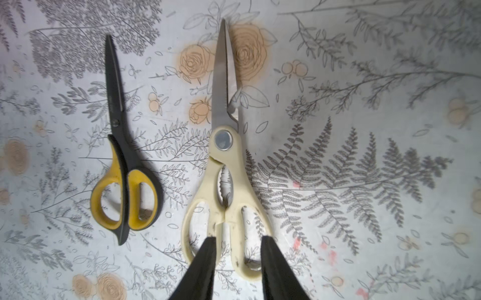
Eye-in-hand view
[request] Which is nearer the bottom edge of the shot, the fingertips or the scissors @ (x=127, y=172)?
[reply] the fingertips
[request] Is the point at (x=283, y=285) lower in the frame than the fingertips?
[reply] yes
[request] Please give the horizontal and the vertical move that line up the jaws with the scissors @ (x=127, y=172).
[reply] 4.1 inches left; 0.0 inches up
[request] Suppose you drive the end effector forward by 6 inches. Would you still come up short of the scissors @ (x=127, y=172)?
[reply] no
